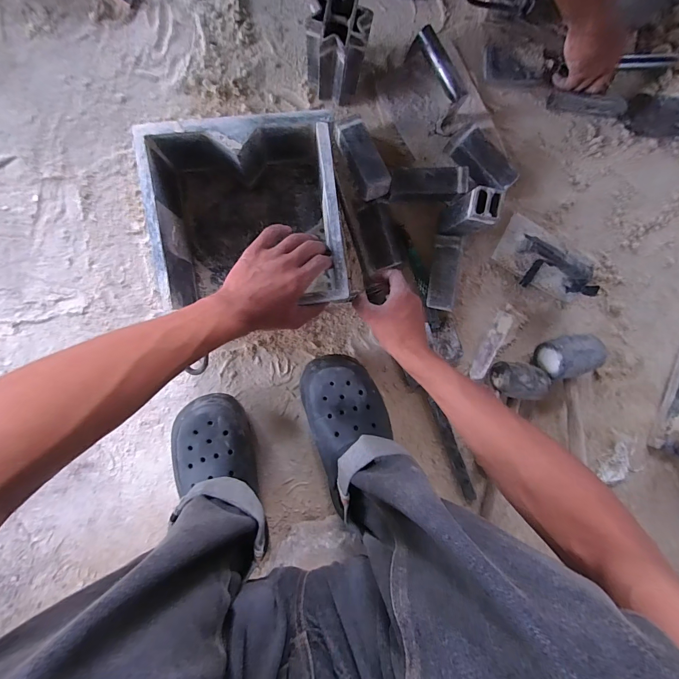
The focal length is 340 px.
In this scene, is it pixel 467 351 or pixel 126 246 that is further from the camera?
pixel 467 351

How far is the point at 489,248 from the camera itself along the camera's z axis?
57.9 cm

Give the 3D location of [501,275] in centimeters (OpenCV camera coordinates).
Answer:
(28.0, -11.0, 59.0)

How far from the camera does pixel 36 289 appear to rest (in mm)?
513

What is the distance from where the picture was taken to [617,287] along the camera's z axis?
623 mm

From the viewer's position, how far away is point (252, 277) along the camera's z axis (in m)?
0.378

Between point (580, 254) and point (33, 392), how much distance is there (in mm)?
746

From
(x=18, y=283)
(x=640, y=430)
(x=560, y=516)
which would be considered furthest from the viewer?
(x=640, y=430)

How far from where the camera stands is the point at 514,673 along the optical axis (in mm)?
149

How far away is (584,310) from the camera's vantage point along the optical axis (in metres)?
0.630

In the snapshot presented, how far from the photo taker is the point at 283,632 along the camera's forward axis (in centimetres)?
33.1

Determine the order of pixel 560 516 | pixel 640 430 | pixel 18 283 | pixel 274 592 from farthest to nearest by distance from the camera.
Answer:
pixel 640 430
pixel 18 283
pixel 274 592
pixel 560 516

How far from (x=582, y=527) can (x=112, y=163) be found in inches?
28.46

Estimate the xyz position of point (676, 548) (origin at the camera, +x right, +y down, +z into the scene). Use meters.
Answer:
(0.696, 0.430, 0.704)

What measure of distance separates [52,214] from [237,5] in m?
0.414

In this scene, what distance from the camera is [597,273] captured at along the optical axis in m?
0.618

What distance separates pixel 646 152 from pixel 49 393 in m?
0.885

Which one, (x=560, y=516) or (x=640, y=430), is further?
(x=640, y=430)

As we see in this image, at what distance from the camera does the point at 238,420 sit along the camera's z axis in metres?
0.497

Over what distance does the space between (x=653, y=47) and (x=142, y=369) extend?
882 mm

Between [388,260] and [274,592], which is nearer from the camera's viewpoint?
[274,592]

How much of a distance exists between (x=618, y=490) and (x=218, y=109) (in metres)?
0.985

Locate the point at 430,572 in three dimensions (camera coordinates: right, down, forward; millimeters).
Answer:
(64, 165, 241)
